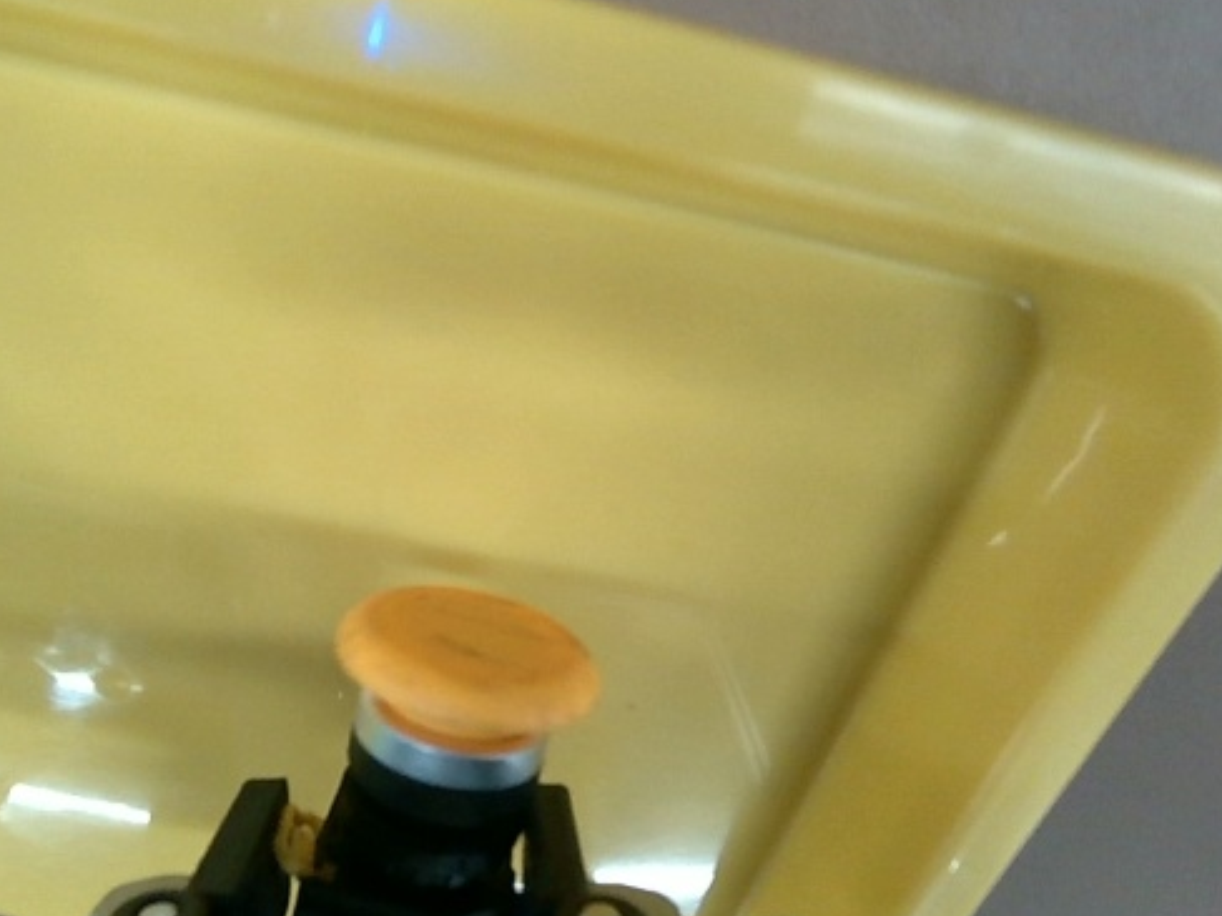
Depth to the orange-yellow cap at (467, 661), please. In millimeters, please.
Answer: 144
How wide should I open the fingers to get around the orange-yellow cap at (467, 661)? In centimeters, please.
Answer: 4.0
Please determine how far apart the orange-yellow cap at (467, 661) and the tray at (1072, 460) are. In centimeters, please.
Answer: 10.0
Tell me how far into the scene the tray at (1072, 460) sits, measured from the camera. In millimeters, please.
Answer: 152
